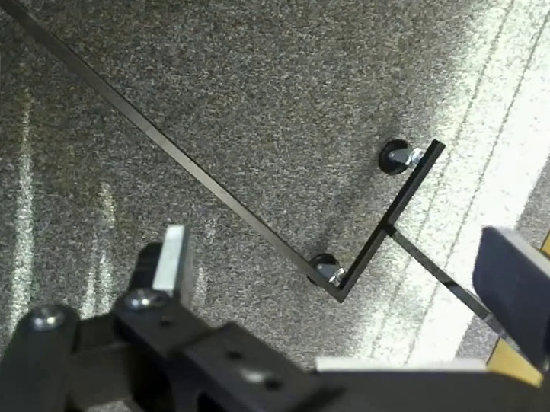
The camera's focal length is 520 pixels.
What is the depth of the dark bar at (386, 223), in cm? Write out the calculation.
Physical size ≈ 48.3 cm
Opposite edges: (337, 299), (439, 142)
Size in pixels = √((439 − 337)² + (299 − 142)²) = 187 px
Distance = focal length × physical size ÷ size in pixels = 520 × 48.3 ÷ 187 = 134.3 cm
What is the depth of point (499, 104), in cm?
148.8
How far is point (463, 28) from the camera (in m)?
1.343
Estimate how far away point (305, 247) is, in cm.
149.2
